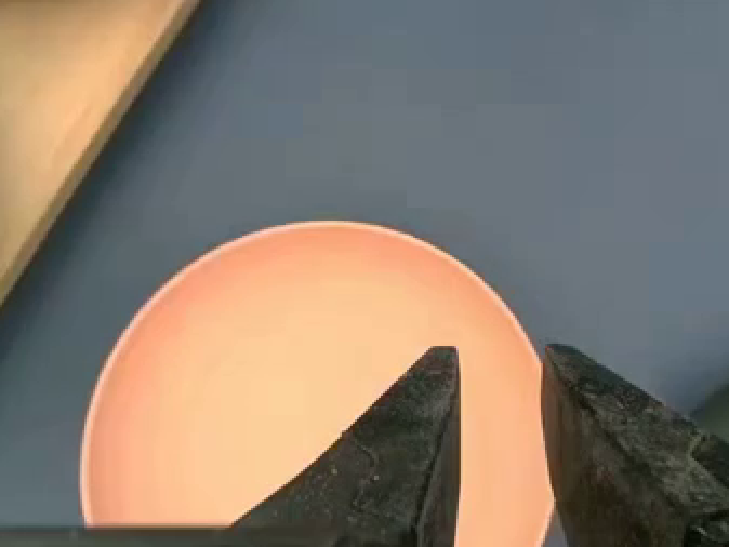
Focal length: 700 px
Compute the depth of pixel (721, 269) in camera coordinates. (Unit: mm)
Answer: About 329 mm from the camera.
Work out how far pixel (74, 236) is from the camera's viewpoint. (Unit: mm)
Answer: Somewhere near 333 mm.
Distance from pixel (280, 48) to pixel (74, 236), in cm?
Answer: approx 13.1 cm
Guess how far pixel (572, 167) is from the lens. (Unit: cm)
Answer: Approximately 33.9 cm.
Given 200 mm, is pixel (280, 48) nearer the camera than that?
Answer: no
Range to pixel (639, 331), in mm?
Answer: It's 324 mm away.
